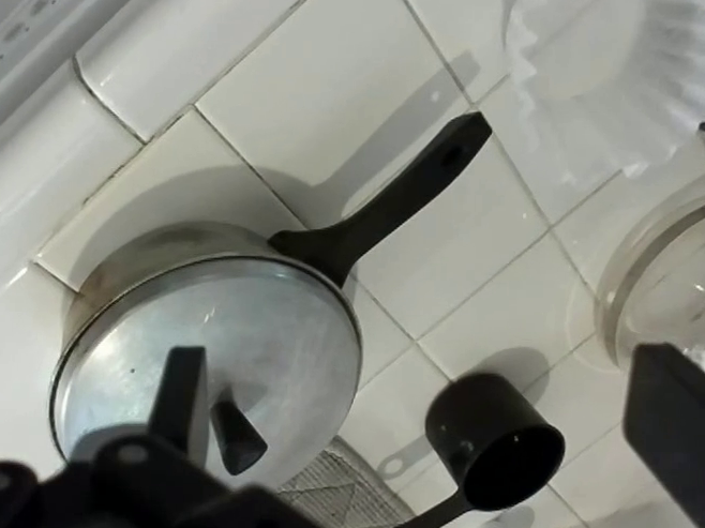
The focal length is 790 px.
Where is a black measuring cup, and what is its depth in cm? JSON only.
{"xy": [494, 442], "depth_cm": 53.1}
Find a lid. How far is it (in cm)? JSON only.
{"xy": [270, 336], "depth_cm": 37.2}
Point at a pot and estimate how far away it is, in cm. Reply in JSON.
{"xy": [150, 260], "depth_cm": 36.9}
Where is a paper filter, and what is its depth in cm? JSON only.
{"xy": [633, 27], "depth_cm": 43.3}
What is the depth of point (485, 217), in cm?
47.1
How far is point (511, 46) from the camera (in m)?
0.396
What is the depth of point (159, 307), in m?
0.347
